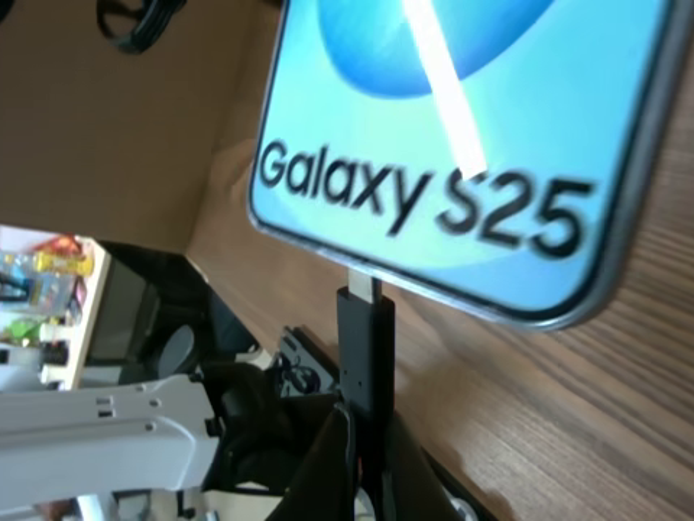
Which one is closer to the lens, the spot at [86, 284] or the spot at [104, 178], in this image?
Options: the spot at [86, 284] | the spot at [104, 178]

the spot at [104, 178]

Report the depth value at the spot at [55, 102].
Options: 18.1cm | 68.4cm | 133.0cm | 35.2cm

68.4cm

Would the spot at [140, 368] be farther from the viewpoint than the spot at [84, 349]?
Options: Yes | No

Yes

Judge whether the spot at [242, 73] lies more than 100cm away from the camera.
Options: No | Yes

No

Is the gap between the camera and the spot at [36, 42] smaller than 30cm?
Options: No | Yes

No

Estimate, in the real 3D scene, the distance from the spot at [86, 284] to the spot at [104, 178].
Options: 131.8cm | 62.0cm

131.8cm

